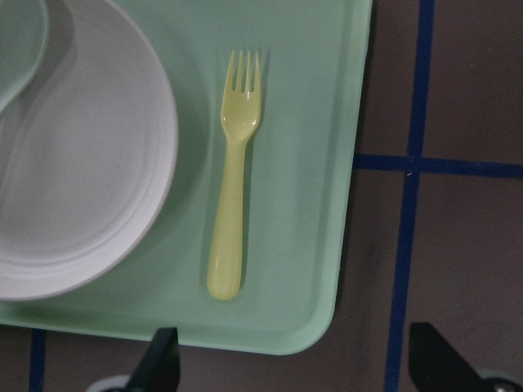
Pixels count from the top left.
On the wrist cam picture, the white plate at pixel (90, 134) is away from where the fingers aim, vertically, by 8.9 centimetres up.
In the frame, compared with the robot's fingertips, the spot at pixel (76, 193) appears higher.
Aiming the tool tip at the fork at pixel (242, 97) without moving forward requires 2.6 centimetres to the left and 11.3 centimetres up.
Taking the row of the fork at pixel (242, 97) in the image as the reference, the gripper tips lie below it.
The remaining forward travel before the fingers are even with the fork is 9.6 centimetres.
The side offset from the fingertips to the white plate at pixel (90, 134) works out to 12.4 centimetres to the left.
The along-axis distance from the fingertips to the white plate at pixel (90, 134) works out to 9.3 centimetres.
